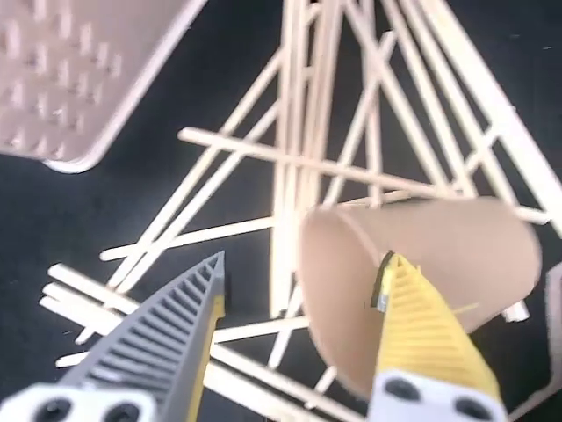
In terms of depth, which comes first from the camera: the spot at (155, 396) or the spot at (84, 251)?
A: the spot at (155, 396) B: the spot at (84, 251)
A

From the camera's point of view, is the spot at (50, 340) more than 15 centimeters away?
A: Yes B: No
A

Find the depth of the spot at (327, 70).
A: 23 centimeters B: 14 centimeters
A

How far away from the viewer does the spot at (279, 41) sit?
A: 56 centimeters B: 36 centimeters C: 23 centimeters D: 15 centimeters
C

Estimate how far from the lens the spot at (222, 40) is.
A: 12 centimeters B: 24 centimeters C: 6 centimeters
B

